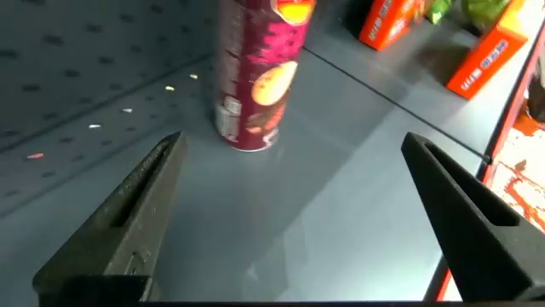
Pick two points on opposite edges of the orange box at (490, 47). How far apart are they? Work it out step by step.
Real size ≈ 4.1 cm
Opposite edges: (480, 39), (506, 60)
Apparent size = √((506 - 480)² + (60 - 39)²) = 33 px
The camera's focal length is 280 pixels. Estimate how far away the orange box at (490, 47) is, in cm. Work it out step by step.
Distance = focal length × real size / apparent size = 280 × 4.1 / 33 = 34.8 cm
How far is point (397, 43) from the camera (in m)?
0.463
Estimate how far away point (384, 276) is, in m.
0.224
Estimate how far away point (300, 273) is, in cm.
21.4
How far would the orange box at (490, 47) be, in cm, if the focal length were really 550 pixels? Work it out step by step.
Distance = focal length × real size / apparent size = 550 × 4.1 / 33 = 68.3 cm
